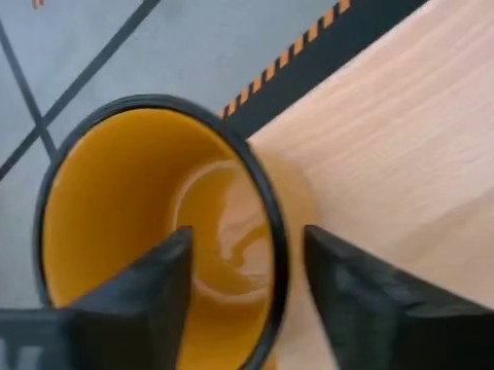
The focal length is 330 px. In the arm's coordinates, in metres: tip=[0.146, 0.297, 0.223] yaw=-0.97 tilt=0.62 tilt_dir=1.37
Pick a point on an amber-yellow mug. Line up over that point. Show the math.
Amber-yellow mug: pixel (157, 215)
Where the gripper would land: (303, 233)
Offset right in the picture ≈ -0.072 m
Offset up in the picture ≈ 0.010 m
Picture right, in the arm's axes = (cos(yaw), sin(yaw)) = (cos(-0.97), sin(-0.97)) = (0.565, -0.825)
Picture up, in the arm's axes = (-sin(yaw), cos(yaw)) = (0.825, 0.565)
Move = offset right * picture right + offset up * picture up = -0.072 * (0.565, -0.825) + 0.010 * (0.825, 0.565) = (-0.032, 0.065) m
Target = tip + move = (0.146, 0.297) + (-0.032, 0.065) = (0.114, 0.362) m
Length of the move = sqrt((-0.032)^2 + 0.065^2) = 0.072 m
Lined up before the move (within 0.02 m)? 0.072 >= 0.02, so no
